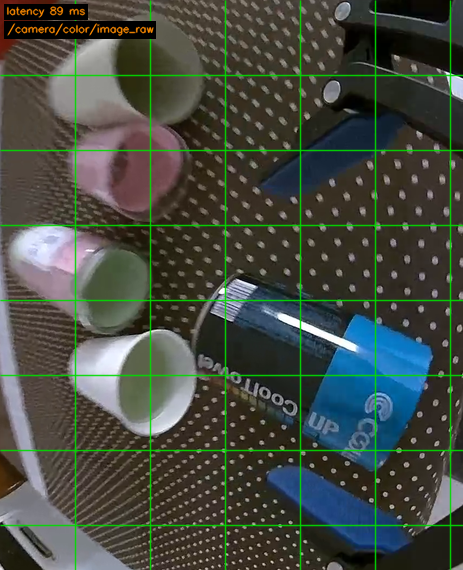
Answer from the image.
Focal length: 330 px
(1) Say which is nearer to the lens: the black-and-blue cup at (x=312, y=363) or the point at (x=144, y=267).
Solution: The black-and-blue cup at (x=312, y=363).
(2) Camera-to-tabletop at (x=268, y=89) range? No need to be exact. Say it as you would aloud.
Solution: One hundred ninety-five millimetres.
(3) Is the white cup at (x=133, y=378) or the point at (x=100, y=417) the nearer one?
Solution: The white cup at (x=133, y=378).
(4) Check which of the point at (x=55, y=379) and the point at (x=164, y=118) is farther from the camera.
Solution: The point at (x=55, y=379).
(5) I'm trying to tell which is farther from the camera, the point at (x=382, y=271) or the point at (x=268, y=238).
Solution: The point at (x=268, y=238).
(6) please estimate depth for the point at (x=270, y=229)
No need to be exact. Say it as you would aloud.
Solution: Two hundred nine millimetres.
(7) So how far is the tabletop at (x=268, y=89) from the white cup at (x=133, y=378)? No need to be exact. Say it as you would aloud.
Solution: Two hundred twenty-five millimetres.
